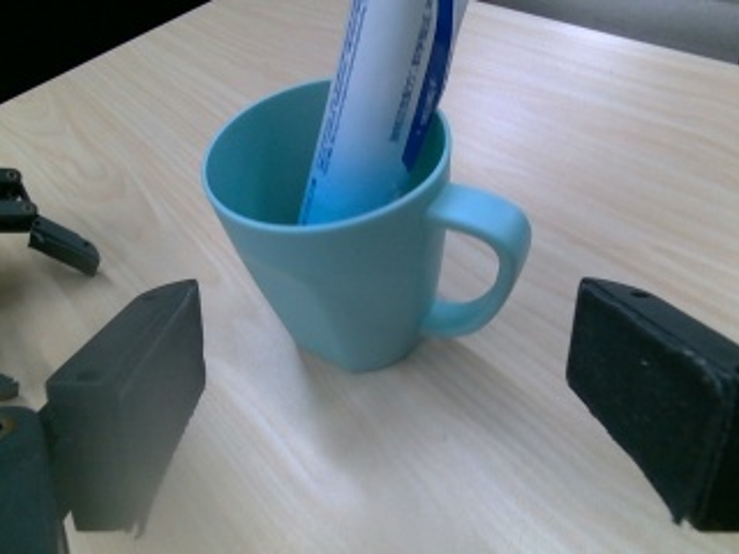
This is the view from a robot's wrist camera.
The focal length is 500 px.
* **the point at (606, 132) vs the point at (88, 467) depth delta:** 252 millimeters.
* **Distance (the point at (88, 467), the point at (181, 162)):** 324 millimeters.
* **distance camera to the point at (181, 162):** 354 millimeters.
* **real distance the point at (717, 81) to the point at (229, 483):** 375 millimeters.
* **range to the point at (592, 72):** 359 millimeters.
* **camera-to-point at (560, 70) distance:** 366 millimeters.
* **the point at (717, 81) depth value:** 335 millimeters.
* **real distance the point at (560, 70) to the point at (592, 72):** 21 millimeters.
